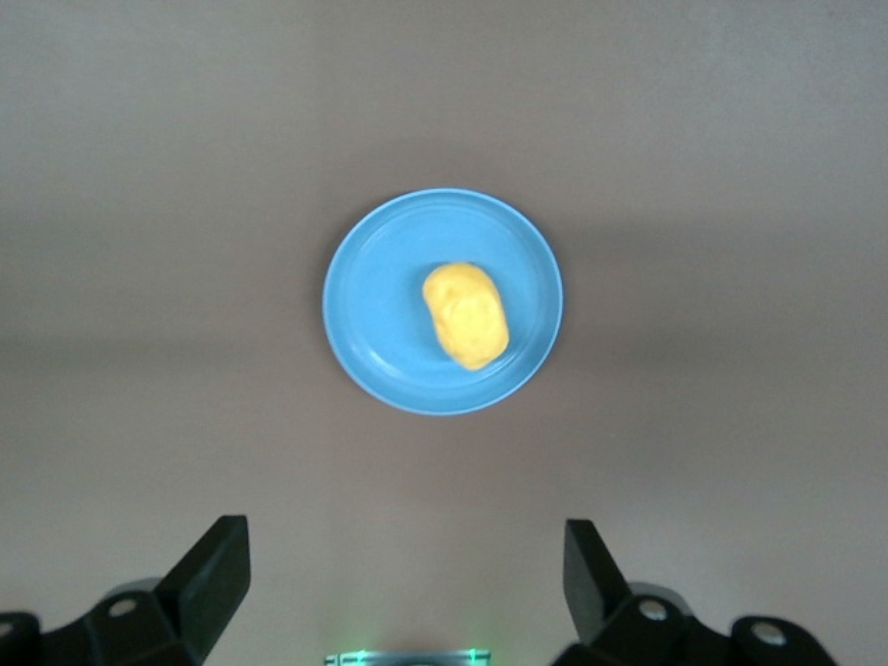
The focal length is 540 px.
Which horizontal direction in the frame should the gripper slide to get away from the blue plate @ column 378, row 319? right
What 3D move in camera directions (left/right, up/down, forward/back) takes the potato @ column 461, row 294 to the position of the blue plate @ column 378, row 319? 70mm left; 18mm down; 41mm forward
